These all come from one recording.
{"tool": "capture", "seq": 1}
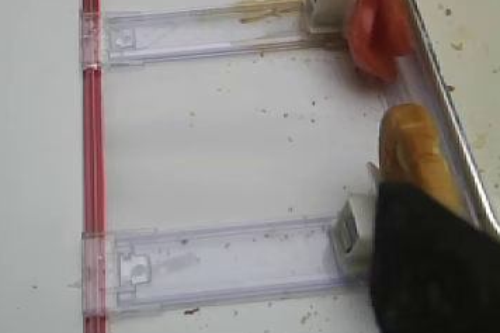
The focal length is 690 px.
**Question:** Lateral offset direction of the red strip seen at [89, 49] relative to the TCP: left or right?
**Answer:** left

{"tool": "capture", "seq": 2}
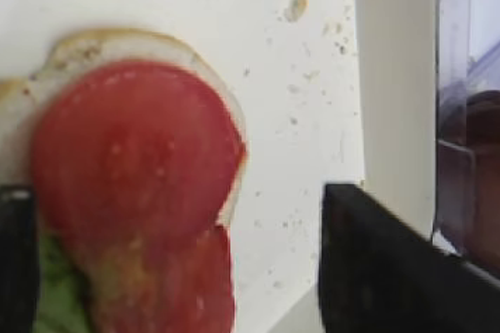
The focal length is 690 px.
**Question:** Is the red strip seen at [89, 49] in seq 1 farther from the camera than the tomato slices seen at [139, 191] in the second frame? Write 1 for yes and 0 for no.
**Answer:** 1

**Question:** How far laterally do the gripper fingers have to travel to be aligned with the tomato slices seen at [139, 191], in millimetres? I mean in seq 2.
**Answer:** left: 8 millimetres

